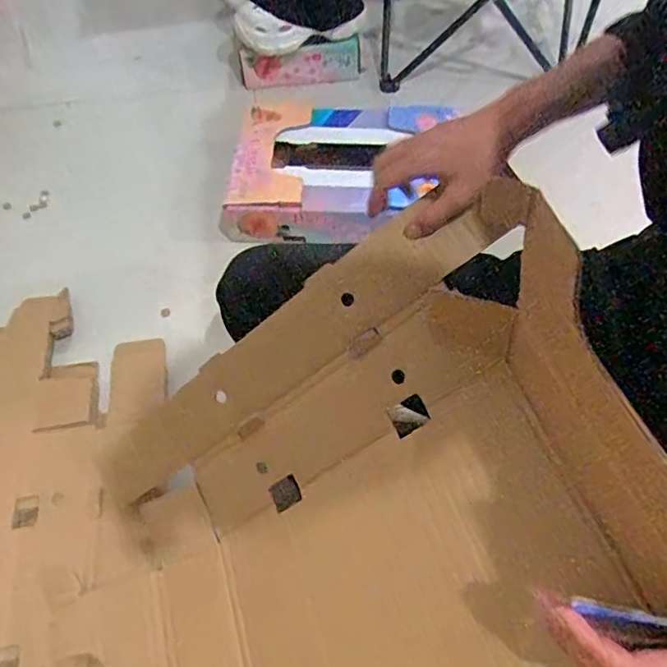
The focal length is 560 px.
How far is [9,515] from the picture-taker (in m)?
0.726

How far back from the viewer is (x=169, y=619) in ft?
2.131

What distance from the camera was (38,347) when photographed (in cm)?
85.6

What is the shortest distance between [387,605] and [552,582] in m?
0.175

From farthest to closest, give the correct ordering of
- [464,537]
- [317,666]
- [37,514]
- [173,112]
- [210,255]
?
[173,112], [210,255], [37,514], [317,666], [464,537]

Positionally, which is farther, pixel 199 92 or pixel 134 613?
pixel 199 92

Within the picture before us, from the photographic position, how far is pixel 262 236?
3.132 feet

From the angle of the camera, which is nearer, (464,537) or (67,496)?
(464,537)

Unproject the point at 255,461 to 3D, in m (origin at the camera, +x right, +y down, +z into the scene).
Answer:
(-0.090, 0.148, 0.644)

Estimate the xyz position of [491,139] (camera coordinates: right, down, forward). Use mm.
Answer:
(142, -175, 500)

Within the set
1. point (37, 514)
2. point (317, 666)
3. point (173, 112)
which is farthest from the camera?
point (173, 112)

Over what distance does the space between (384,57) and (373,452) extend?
0.951 m

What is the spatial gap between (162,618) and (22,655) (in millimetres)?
160

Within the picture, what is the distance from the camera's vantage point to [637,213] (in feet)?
1.690

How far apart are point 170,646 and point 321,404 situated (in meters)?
0.329

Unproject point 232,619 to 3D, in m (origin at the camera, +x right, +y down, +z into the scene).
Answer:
(-0.113, 0.320, 0.623)

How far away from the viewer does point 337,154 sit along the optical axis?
3.186 feet

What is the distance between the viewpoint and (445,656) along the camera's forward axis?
0.479 meters

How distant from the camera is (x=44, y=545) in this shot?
70.1 centimetres

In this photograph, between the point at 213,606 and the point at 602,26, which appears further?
the point at 602,26

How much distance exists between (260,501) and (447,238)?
36.1 cm

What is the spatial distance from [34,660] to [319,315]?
514mm

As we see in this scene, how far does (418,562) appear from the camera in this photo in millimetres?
528
